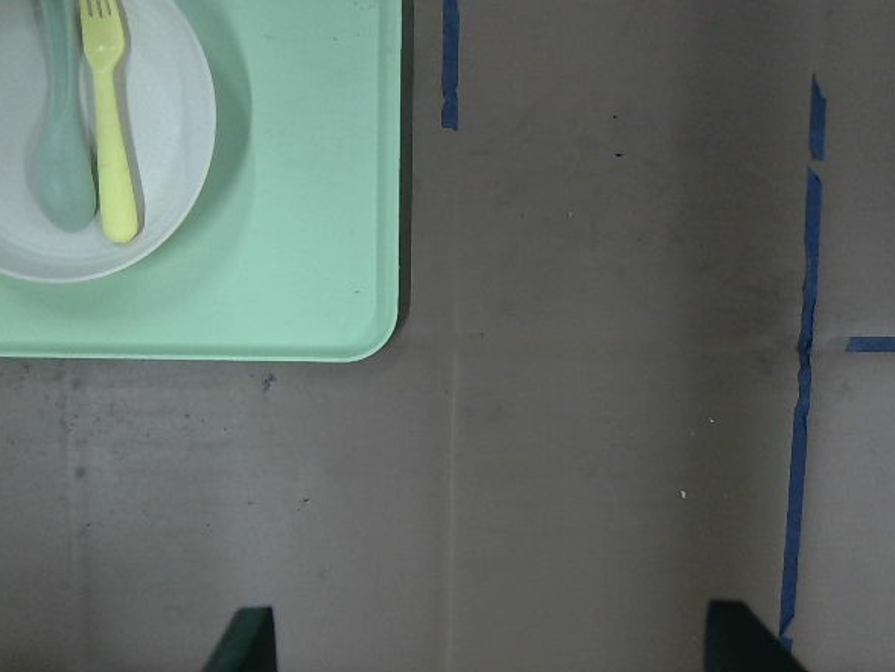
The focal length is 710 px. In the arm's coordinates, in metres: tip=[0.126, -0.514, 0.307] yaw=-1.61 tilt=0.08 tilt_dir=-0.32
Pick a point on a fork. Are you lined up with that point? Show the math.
Fork: pixel (104, 37)
Going straight down, the gripper lands at: (447, 441)
Gap right in the image ≈ -0.203 m
Gap up in the image ≈ 0.254 m
Image right, in the arm's axes = (cos(yaw), sin(yaw)) = (cos(-1.61), sin(-1.61)) = (-0.039, -0.999)
Image up, in the arm's axes = (-sin(yaw), cos(yaw)) = (0.999, -0.039)
Move = gap right × image right + gap up × image up = -0.203 × (-0.039, -0.999) + 0.254 × (0.999, -0.039) = (0.262, 0.193) m
New position = tip + move = (0.126, -0.514) + (0.262, 0.193) = (0.388, -0.321) m
Distance to move = √(0.262² + 0.193²) = 0.325 m
Lined up (within 0.02 m)? 0.325 ≥ 0.02, so no
